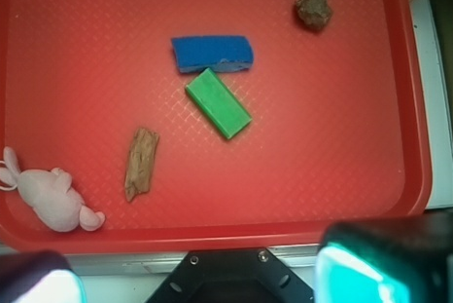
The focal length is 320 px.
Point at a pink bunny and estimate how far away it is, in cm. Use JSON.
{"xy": [47, 191], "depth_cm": 25.6}
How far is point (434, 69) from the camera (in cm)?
30.8
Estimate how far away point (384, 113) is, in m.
0.300
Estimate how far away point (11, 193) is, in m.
0.287
